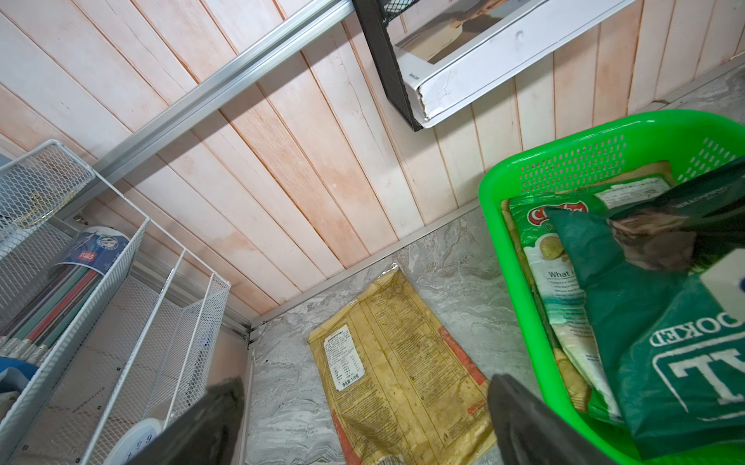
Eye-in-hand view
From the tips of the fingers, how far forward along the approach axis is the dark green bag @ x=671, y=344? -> 3.5 in
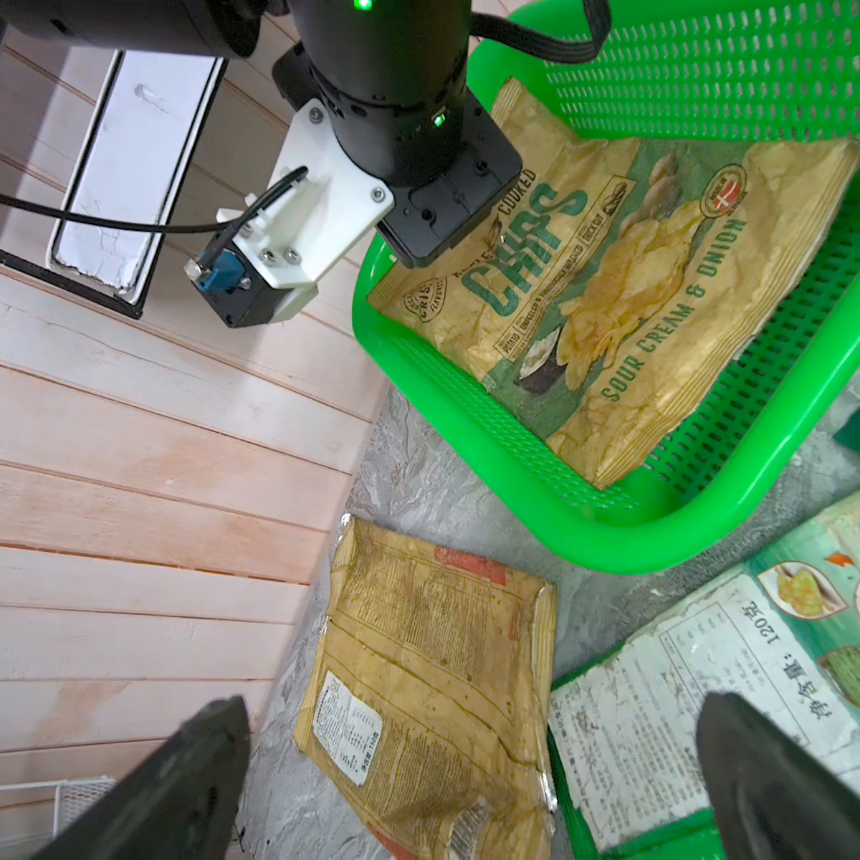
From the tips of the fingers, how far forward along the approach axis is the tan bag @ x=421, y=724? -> 6.5 in
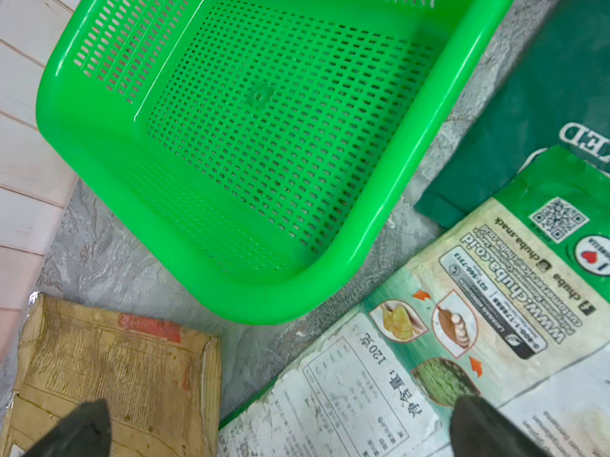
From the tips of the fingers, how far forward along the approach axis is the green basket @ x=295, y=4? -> 12.9 in
